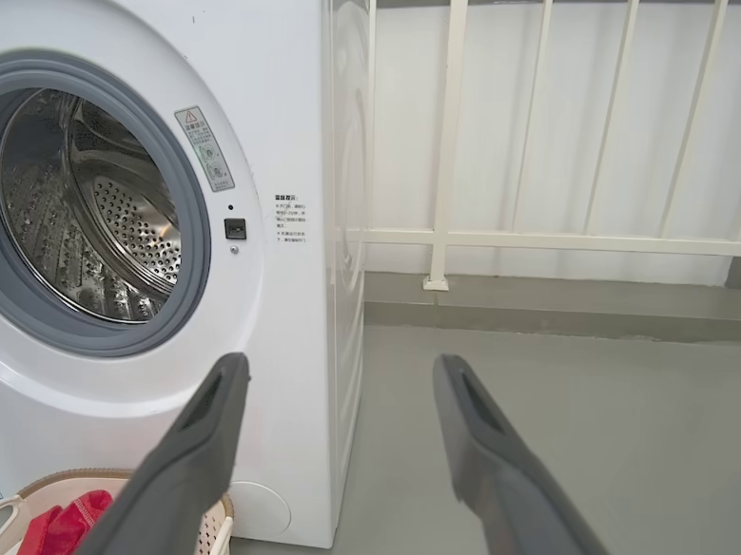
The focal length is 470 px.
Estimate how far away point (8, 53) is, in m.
0.441
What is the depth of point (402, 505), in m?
0.686
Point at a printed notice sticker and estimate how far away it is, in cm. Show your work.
Location: (193, 122)
Opposite edges: (186, 108), (226, 188)
Span in the image = √((226 − 186)² + (188 − 108)²) = 89 px
Real span ≈ 8.1 cm
Distance = focal length × real span ÷ span in the image = 470 × 8.1 ÷ 89 = 42.8 cm
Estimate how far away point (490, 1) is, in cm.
109.2
